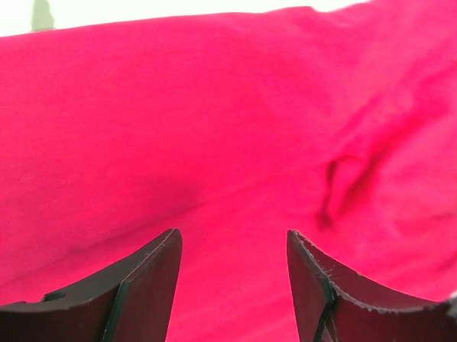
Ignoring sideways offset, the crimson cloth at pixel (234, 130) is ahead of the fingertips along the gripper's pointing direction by 7.8cm.
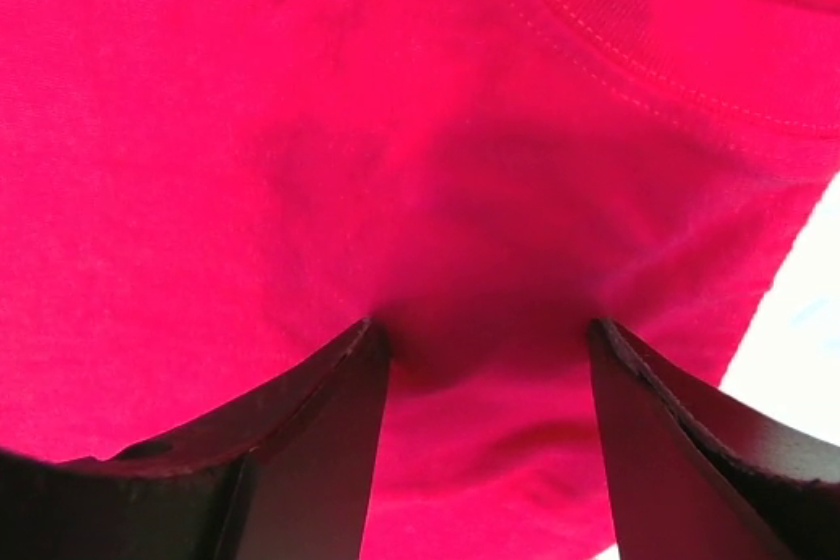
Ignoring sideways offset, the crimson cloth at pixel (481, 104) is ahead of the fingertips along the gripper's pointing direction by 1.9cm.
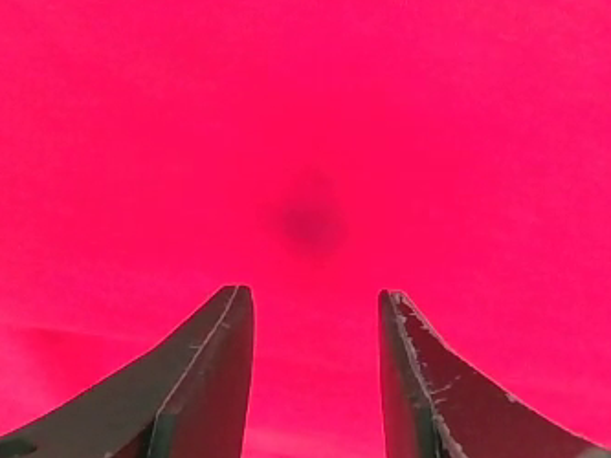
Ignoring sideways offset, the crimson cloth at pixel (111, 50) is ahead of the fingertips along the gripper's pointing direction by 4.4cm.
